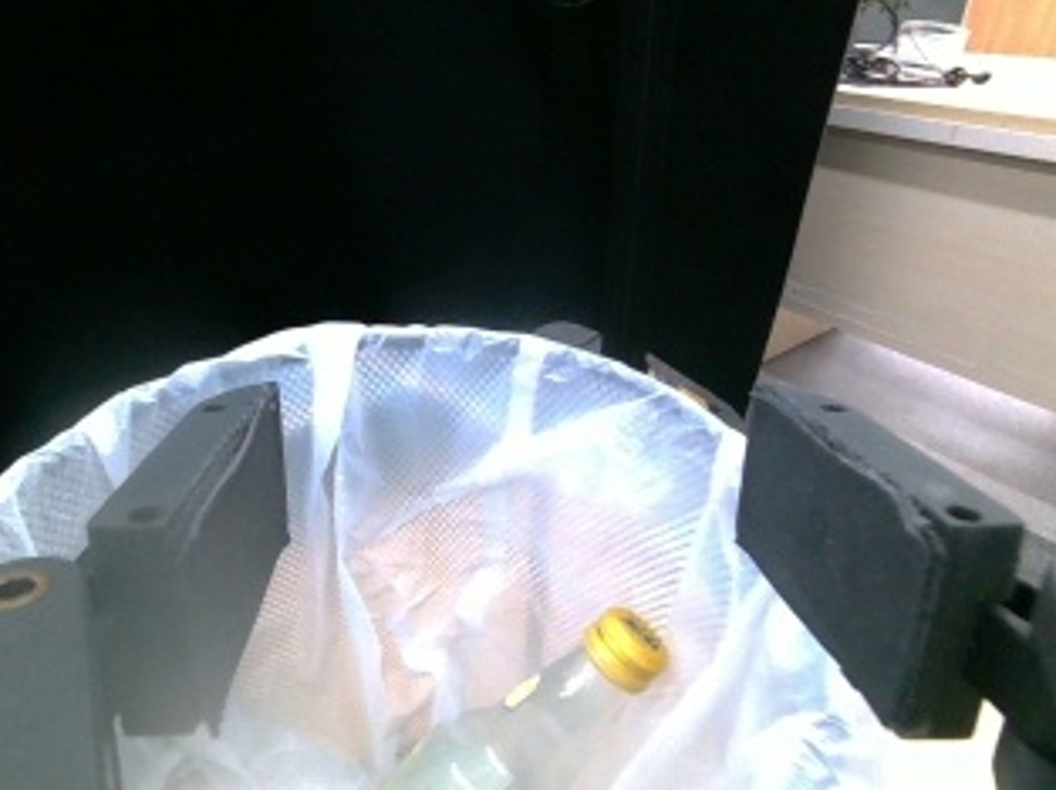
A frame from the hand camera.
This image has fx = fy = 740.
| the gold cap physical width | 2.7 cm |
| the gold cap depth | 26.5 cm |
